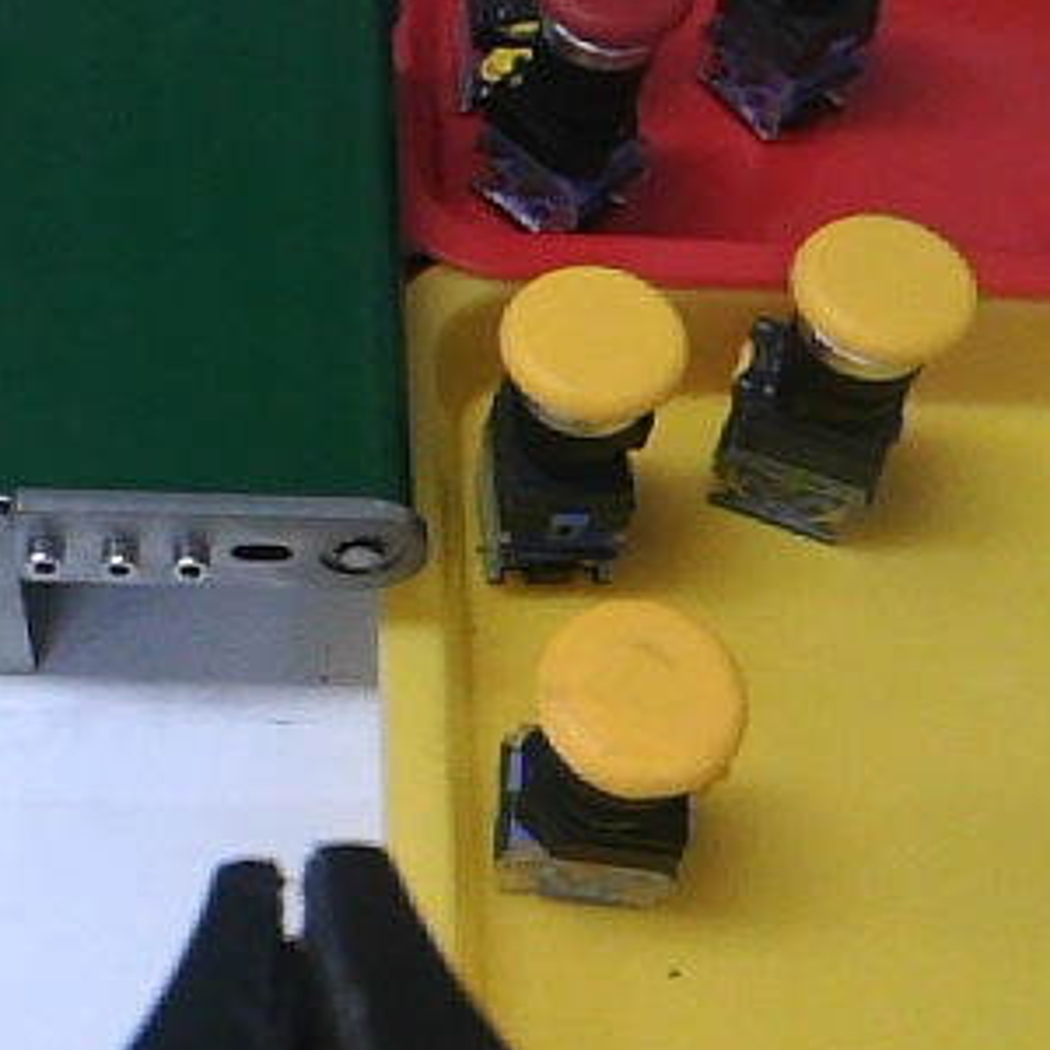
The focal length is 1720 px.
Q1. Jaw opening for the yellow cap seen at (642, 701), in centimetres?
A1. I'd put it at 3.6 cm.

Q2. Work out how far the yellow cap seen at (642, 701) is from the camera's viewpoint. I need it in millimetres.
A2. It's about 303 mm away.

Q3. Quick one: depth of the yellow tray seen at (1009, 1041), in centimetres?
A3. About 34.8 cm from the camera.

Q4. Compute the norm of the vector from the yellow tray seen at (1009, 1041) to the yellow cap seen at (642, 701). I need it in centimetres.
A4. About 11.9 cm, straight-line.

